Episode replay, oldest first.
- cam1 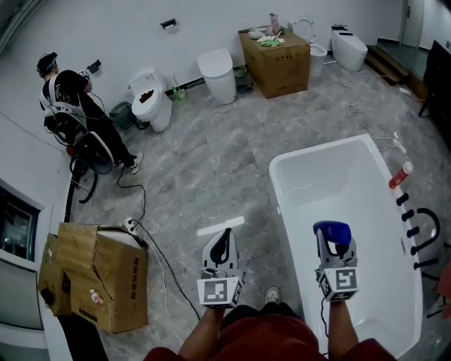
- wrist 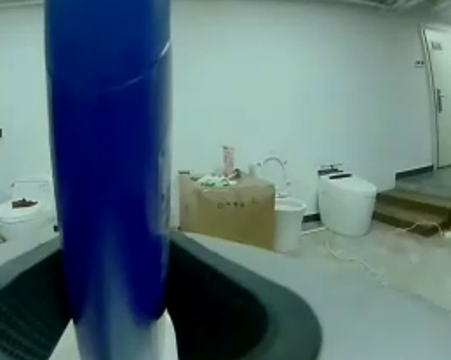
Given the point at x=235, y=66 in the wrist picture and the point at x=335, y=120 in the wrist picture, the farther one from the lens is the point at x=335, y=120 in the wrist picture.
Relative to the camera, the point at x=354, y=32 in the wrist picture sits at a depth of 3.03 m.
